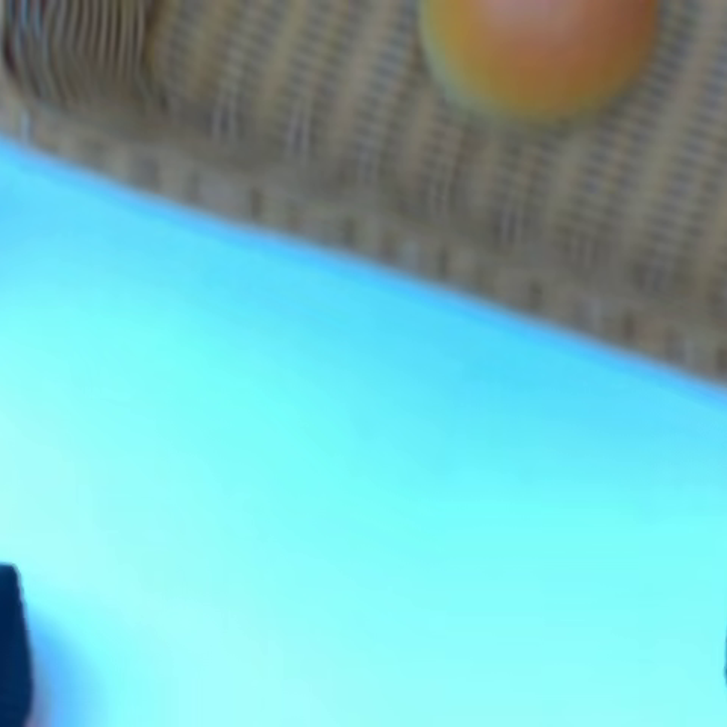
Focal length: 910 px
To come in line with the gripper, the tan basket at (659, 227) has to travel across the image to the left.
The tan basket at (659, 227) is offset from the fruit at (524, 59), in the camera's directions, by 0.051 m to the right, 0.040 m down and 0.040 m forward.
